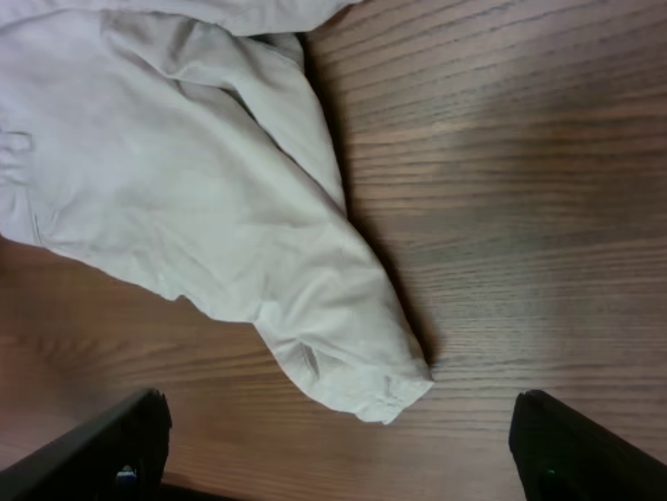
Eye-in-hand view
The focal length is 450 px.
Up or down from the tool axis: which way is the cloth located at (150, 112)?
Up
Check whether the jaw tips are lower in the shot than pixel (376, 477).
No
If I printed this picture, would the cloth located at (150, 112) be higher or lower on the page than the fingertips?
Higher
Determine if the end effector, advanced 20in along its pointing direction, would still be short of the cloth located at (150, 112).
No
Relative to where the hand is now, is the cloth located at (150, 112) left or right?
Left
